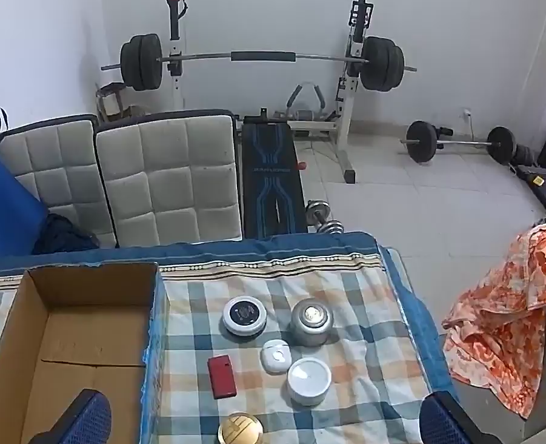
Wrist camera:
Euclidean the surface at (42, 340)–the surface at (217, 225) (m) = 0.683
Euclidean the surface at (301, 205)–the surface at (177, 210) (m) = 0.789
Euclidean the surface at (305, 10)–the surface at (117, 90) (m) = 1.175
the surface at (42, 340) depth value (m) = 0.563
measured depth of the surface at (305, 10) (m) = 1.952
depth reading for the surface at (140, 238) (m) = 1.141
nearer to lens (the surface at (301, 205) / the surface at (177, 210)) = surface at (177, 210)
